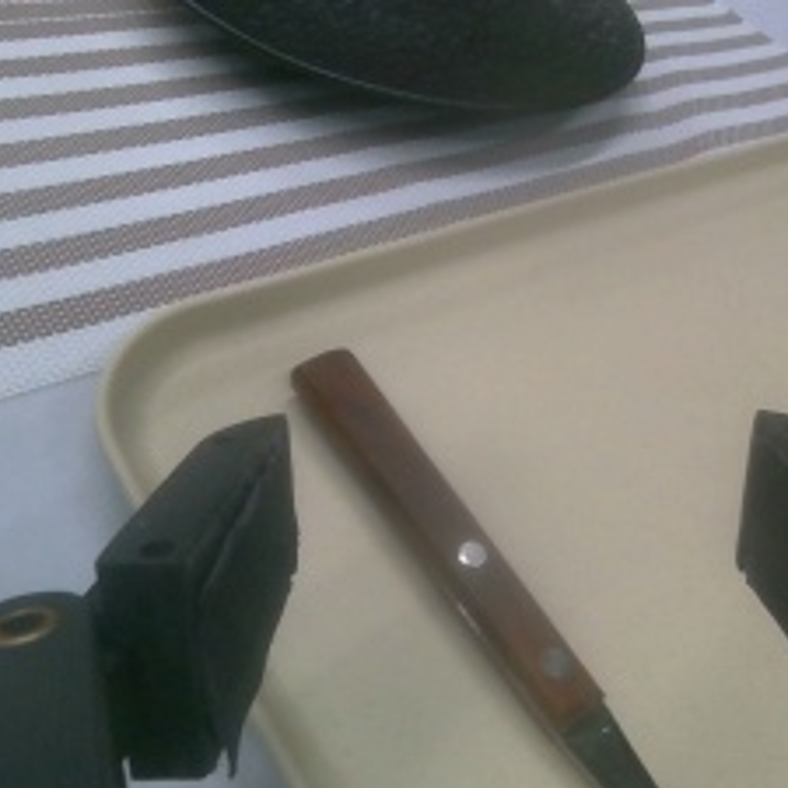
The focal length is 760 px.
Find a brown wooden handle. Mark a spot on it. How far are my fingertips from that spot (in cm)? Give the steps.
Where the fingertips would meet: at (514, 464), depth: about 11.2 cm
Brown wooden handle: at (450, 534), depth: about 16.0 cm
Ahead = object depth - fingertip depth = 16.0 - 11.2 = 4.8 cm
Right of the fingertips: about -0.9 cm
Down from the fingertips: about 1.8 cm
Distance = sqrt(ahead^2 + right^2 + down^2) = sqrt(4.8^2 + (-0.9)^2 + 1.8^2) = 5.2 cm
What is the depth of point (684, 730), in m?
0.15
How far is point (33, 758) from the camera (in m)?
0.05
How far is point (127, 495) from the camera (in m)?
0.15
